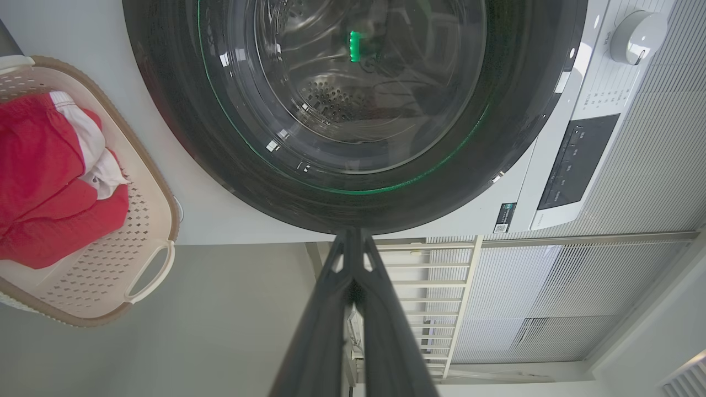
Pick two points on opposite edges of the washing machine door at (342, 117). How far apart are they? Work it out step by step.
Real size ~ 48.0 cm
Opposite edges: (164, 117), (548, 117)
Apparent size = 548 - 164 = 384 px
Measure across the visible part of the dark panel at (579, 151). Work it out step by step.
Real size ~ 15.5 cm
Opposite edges: (555, 207), (595, 117)
Apparent size = sqrt((595 - 555)**2 + (207 - 117)**2) = 98 px
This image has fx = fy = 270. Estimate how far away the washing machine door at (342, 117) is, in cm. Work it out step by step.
Distance = focal length * real size / apparent size = 270 * 48.0 / 384 = 33.8 cm
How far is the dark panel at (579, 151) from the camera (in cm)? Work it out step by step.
Distance = focal length * real size / apparent size = 270 * 15.5 / 98 = 42.7 cm
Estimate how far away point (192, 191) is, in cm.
46.5
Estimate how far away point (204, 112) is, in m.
0.344
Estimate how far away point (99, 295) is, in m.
0.344
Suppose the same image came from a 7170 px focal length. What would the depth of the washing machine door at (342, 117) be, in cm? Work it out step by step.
Distance = focal length * real size / apparent size = 7170 * 48.0 / 384 = 896.2 cm
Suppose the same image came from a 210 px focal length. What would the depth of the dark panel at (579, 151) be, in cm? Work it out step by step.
Distance = focal length * real size / apparent size = 210 * 15.5 / 98 = 33.2 cm
